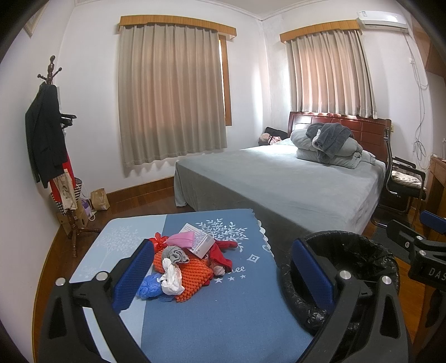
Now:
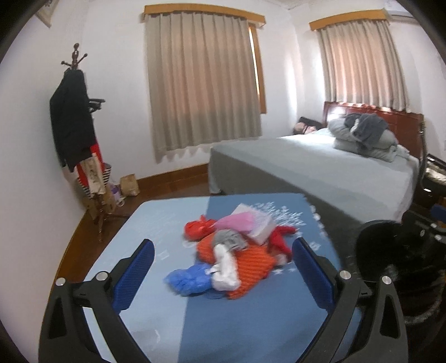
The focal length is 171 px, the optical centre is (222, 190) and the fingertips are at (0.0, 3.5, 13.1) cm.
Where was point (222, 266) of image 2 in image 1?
[168, 275]
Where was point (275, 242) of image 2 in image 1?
[213, 256]
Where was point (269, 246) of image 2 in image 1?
[209, 259]
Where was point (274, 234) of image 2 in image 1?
[212, 249]
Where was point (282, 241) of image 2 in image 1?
[220, 255]
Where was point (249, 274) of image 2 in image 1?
[191, 282]
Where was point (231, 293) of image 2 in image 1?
[178, 297]
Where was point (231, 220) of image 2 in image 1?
[176, 238]
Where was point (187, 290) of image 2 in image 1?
[144, 295]
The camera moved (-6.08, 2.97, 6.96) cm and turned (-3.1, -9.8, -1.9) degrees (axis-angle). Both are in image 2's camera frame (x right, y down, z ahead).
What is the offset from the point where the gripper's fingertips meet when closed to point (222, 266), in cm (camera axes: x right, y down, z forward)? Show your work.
Match in image 1: (168, 275)
Lens distortion: too large to triangulate
Depth ≈ 25.1 cm
Right of the camera ≈ 0.0 cm
Down from the camera ≈ 11.9 cm
From the fingertips = (right, down, depth) − fingertips = (0.0, 11.9, 25.1) − (0.0, 3.5, 13.1) = (0.0, 8.4, 12.0) cm
Is that point where the fingertips would close? no
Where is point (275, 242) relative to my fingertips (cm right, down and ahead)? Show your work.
Match in image 1: (213, 256)
Lens distortion: too large to triangulate
Depth ≈ 29.4 cm
Right of the camera ≈ 9.7 cm
Down from the camera ≈ 9.4 cm
From the fingertips = (right, down, depth) − fingertips = (9.7, 9.4, 29.4) − (0.0, 3.5, 13.1) = (9.7, 5.9, 16.3) cm
Is that point where the fingertips would close? no
